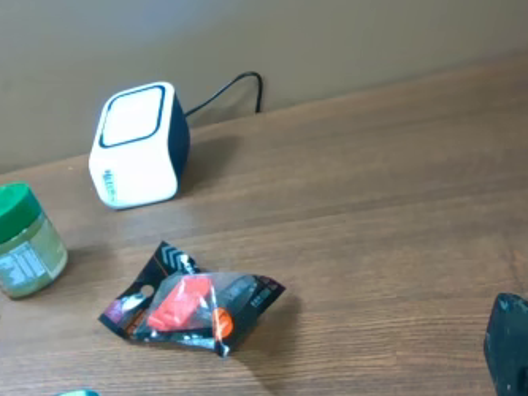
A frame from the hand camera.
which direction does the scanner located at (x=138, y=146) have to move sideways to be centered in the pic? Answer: Right.
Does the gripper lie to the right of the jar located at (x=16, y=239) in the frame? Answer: Yes.
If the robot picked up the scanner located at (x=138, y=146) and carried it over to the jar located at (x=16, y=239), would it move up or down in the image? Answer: Down.
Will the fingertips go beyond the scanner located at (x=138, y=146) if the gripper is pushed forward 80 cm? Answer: Yes.
